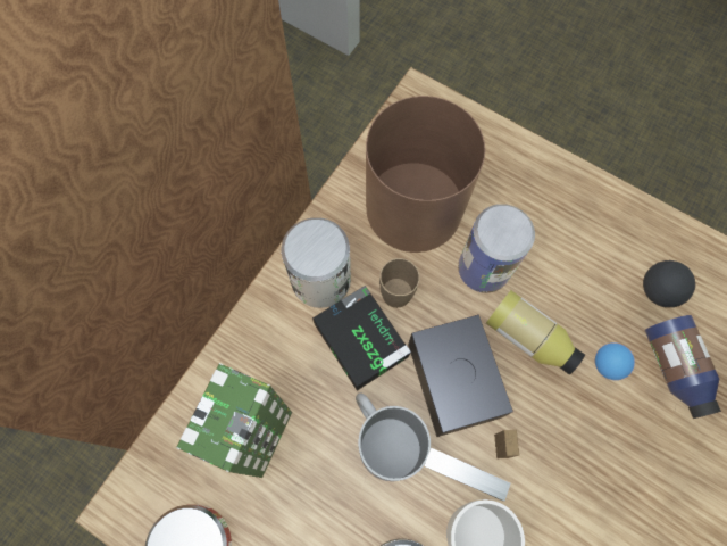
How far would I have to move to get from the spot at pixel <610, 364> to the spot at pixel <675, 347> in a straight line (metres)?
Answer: 0.074
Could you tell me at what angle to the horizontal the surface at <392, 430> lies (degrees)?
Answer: 0
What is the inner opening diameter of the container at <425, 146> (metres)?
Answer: 0.125
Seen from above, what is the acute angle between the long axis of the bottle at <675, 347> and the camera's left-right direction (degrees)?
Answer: 76
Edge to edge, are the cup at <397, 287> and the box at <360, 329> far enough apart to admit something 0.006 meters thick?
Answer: yep
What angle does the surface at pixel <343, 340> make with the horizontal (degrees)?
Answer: 0
